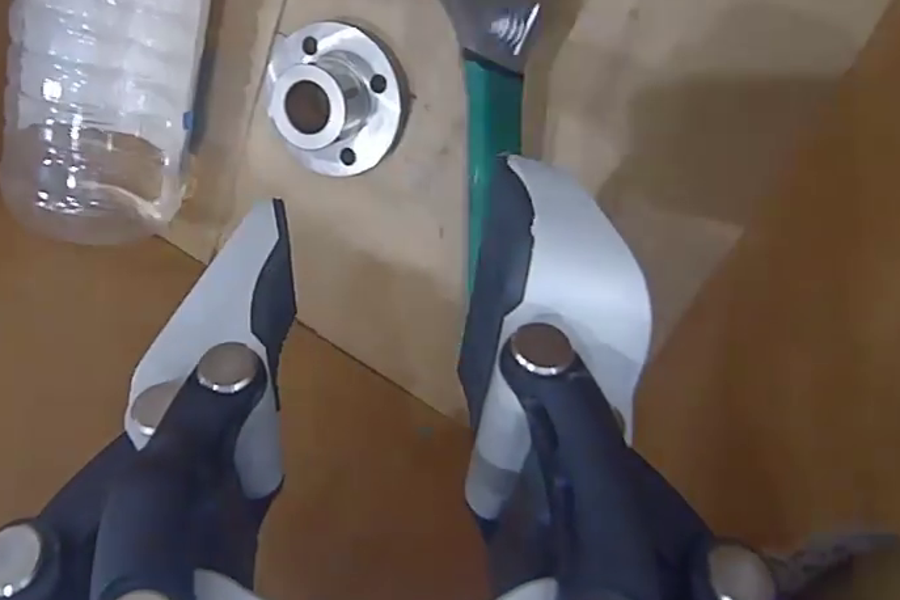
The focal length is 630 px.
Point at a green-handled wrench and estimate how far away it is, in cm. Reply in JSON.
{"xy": [491, 68], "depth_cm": 17.9}
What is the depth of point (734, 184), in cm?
18.3
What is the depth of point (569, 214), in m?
0.105
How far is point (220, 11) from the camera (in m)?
0.242
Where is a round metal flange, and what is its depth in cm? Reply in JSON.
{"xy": [339, 96], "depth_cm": 21.0}
